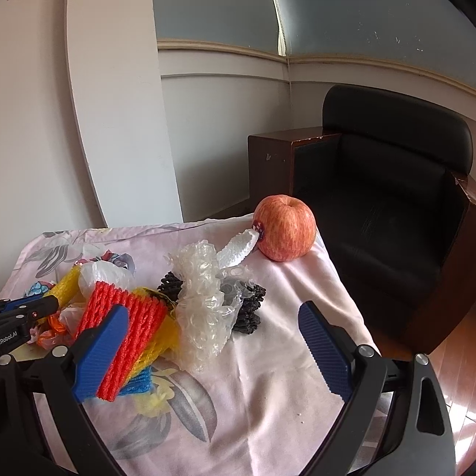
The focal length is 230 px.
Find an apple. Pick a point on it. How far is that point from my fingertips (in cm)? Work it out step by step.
Where the fingertips would meet: pixel (216, 303), depth ≈ 12.9 cm
Apple: pixel (284, 222), depth ≈ 24.2 cm
Ahead = object depth - fingertip depth = 24.2 - 12.9 = 11.3 cm
Right of the fingertips ≈ 7.7 cm
Down from the fingertips ≈ -5.8 cm
Total distance = √(ahead² + right² + down²) = √(11.3² + 7.7² + (-5.8)²) = 14.9 cm
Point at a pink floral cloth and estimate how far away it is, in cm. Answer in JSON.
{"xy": [258, 413], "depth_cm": 13.4}
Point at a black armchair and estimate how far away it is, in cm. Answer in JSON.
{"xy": [384, 137], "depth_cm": 70.0}
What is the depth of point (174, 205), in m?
0.795
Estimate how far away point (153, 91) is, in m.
0.558
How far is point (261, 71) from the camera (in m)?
0.979
